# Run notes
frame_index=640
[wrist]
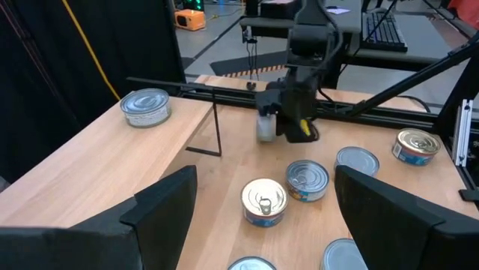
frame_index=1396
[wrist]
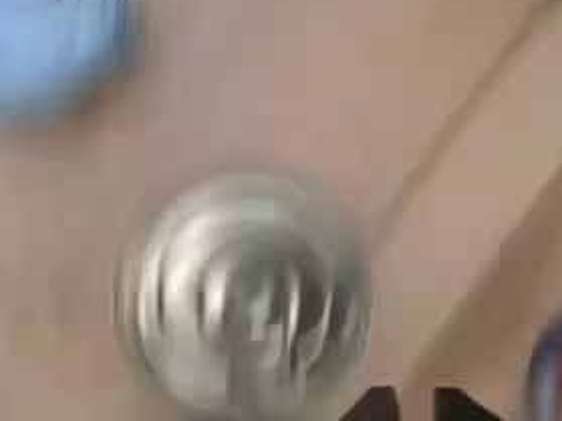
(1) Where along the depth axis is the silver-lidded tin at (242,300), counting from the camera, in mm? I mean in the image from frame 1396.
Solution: Its depth is about 216 millimetres.
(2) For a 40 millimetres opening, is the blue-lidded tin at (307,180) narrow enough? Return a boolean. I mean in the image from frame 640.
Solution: false
